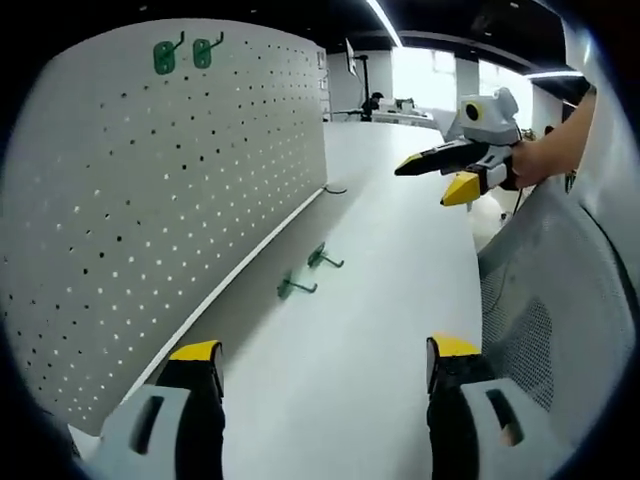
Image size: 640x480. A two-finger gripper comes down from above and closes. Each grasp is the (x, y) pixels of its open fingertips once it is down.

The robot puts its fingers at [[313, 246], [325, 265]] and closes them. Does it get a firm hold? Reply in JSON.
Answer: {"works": true}

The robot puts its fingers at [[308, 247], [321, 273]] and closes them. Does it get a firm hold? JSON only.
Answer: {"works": true}

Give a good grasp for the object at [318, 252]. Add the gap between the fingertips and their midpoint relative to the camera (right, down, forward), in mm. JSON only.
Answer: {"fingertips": [[309, 246], [324, 270]], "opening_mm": 59, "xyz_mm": [-9, 20, 317]}

